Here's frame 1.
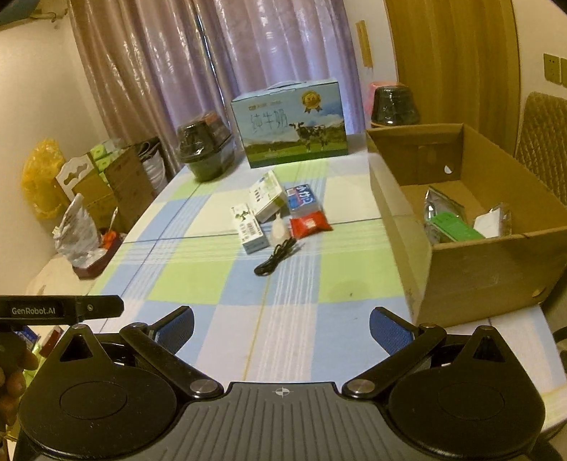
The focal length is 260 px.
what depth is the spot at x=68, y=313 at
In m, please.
0.130
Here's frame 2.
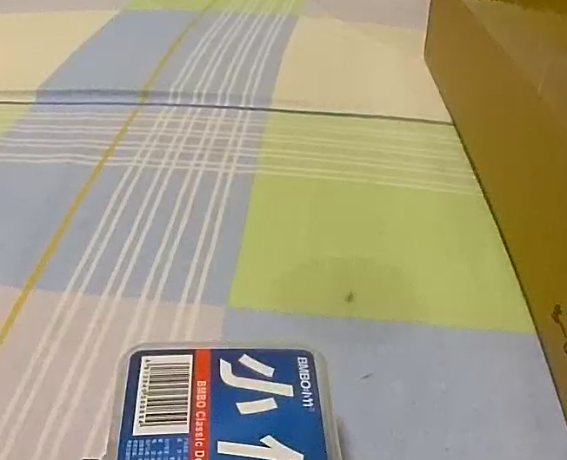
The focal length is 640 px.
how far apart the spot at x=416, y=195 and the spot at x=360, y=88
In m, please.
0.120
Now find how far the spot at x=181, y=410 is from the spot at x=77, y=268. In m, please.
0.122
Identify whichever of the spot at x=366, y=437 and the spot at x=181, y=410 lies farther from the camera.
spot at x=366, y=437
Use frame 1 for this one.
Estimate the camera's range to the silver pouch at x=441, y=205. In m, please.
0.366
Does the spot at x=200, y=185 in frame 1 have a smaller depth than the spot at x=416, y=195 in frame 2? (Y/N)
N
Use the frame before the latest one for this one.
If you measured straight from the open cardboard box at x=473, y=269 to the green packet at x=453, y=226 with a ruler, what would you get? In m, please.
0.047
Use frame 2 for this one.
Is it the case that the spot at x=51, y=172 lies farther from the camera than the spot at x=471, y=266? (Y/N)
Y
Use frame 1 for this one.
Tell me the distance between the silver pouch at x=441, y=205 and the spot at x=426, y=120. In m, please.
0.514
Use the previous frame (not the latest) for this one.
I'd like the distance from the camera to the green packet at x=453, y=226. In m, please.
0.222
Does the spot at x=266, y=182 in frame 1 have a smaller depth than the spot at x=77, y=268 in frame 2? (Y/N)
N
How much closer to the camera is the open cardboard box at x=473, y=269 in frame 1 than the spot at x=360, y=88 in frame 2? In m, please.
0.196
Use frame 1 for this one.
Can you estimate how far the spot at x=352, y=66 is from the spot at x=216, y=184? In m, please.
1.130
